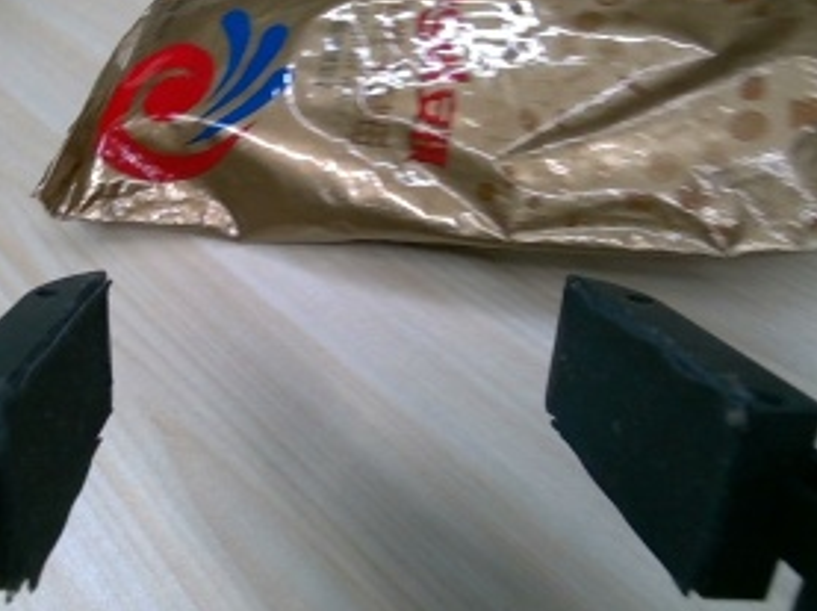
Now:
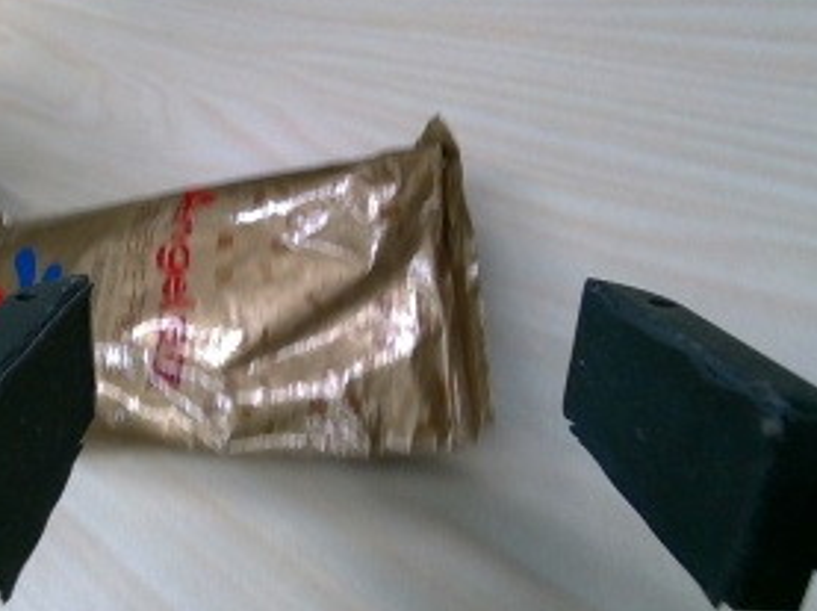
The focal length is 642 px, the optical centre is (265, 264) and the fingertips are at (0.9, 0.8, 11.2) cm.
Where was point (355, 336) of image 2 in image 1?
[699, 125]
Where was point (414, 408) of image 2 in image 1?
[801, 202]
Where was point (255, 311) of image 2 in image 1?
[549, 92]
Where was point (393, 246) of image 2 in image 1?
[752, 29]
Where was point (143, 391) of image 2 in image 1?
[392, 170]
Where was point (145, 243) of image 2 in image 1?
[401, 8]
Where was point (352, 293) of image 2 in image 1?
[692, 78]
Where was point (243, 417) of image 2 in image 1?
[532, 207]
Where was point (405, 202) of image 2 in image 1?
out of view
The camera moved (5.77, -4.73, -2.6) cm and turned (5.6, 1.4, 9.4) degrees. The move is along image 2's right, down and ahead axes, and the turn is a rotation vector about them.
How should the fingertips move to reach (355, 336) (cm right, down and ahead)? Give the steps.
In image 1: (699, 125)
Lens distortion: small
With the camera's turn undone = (699, 125) rotated by (-5.6, -1.4, -9.4) degrees = (646, 126)
Parallax in x = 646 - 355 = 291 px
Pixels from centre = 646 - 265 = 381 px
Depth = (focal length · move right - pixels from centre · move ahead) / parallax = (642 · 5.77 - 381 · (-2.6)) / 291 = (3704.34 - (-990.6)) / 291 = 4694.94 / 291 = 16.1 cm
Right of the camera = (x - centre x) · depth / focal length = (355 - 265) · 16.1 / 642 = 2.3 cm
Down from the camera = (y - centre y) · depth / focal length = (336 - 264) · 16.1 / 642 = 1.8 cm
Offset = (right, down, depth) - fingertips = (2.3, 1.8, 16.1) - (0.9, 0.8, 11.2) = (1.4, 1.0, 4.9) cm
Between the fingers? no
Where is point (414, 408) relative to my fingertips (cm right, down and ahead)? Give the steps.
In image 1: (801, 202)
Lens distortion: small
With the camera's turn undone = (801, 202) rotated by (-5.6, -1.4, -9.4) degrees = (758, 183)
Parallax in x = 758 - 414 = 344 px
Pixels from centre = 758 - 265 = 493 px
Depth = (focal length · move right - pixels from centre · move ahead) / parallax = (642 · 5.77 - 493 · (-2.6)) / 344 = (3704.34 - (-1281.8)) / 344 = 4986.14 / 344 = 14.5 cm
Right of the camera = (x - centre x) · depth / focal length = (414 - 265) · 14.5 / 642 = 3.4 cm
Down from the camera = (y - centre y) · depth / focal length = (408 - 264) · 14.5 / 642 = 3.3 cm
Offset = (right, down, depth) - fingertips = (3.4, 3.3, 14.5) - (0.9, 0.8, 11.2) = (2.5, 2.5, 3.3) cm
Between the fingers? no
